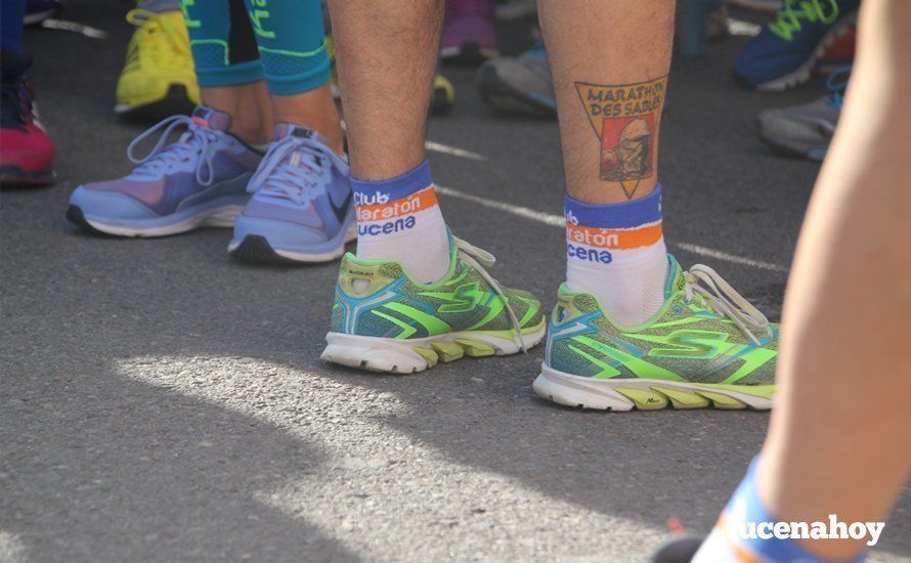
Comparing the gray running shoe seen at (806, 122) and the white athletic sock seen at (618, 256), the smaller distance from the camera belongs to the white athletic sock.
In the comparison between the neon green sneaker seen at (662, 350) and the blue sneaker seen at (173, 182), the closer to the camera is the neon green sneaker.
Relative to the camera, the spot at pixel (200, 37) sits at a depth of 2.2 m.
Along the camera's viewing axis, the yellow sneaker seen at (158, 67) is 2.7 m out.
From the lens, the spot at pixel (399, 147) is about 1.7 m away.
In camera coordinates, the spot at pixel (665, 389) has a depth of 1.7 m.
